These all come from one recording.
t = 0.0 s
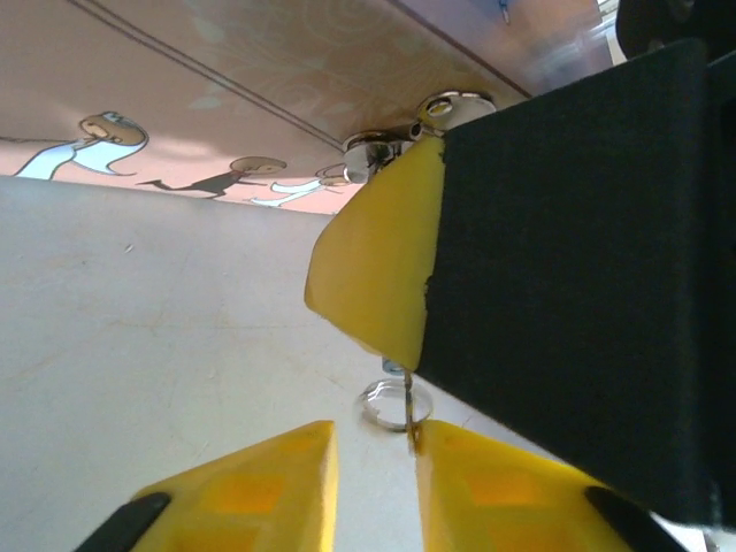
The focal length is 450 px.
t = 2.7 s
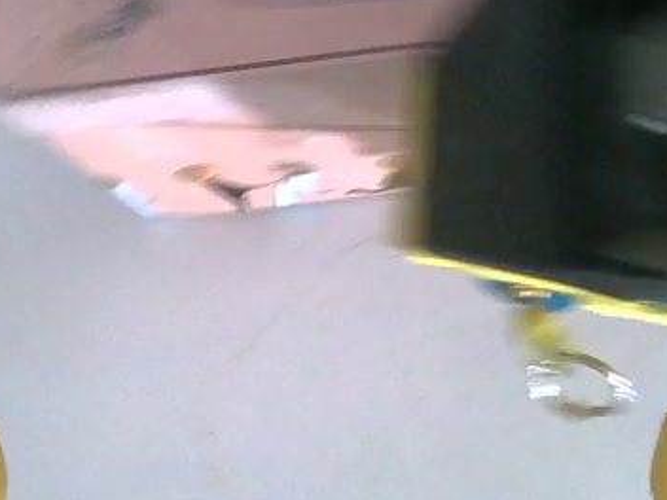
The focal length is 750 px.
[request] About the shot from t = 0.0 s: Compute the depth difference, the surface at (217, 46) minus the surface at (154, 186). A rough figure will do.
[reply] -0.05 m.
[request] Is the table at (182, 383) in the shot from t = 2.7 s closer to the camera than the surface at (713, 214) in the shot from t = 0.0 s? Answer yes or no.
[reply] No.
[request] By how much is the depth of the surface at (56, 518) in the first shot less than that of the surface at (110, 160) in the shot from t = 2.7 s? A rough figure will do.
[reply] 0.11 m.
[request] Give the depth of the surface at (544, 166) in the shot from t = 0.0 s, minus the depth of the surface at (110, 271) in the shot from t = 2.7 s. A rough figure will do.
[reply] -0.19 m.
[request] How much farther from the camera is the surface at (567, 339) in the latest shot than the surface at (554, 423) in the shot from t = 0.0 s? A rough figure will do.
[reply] 0.16 m.
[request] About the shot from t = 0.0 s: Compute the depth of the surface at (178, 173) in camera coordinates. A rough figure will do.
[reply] 0.11 m.
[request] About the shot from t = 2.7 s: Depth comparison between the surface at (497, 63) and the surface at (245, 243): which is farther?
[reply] The surface at (245, 243).
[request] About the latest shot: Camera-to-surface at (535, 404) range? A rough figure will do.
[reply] 0.21 m.
